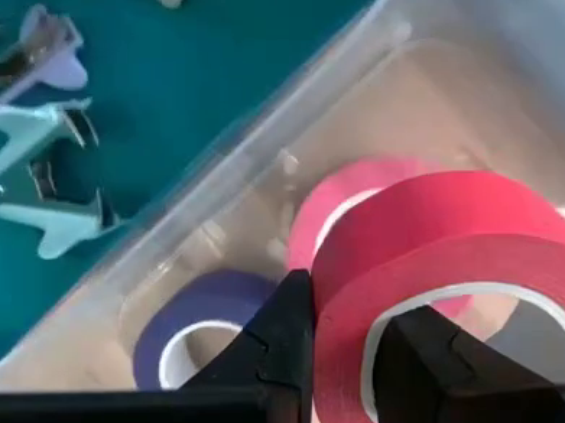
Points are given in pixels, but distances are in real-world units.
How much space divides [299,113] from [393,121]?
1.32 inches

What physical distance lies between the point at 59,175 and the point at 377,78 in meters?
0.122

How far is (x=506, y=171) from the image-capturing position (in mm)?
163

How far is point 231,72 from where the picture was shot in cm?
16.5

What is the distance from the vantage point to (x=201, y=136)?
6.72 inches

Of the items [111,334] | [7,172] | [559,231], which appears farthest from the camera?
[111,334]

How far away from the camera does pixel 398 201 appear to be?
3.46 inches

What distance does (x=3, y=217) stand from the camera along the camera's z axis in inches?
6.91

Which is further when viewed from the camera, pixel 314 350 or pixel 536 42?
pixel 536 42

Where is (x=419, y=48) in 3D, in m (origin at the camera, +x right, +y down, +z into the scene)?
(0.047, -0.056, 0.158)

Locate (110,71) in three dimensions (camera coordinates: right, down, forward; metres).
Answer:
(-0.062, -0.051, 0.170)

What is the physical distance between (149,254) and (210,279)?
0.096ft

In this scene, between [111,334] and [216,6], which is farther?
[111,334]

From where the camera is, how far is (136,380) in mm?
167

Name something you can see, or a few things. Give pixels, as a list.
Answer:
- red tape roll [463, 315]

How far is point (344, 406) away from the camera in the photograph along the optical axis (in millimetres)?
90

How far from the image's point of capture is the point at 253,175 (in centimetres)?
17.4

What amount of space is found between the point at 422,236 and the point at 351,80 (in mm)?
100
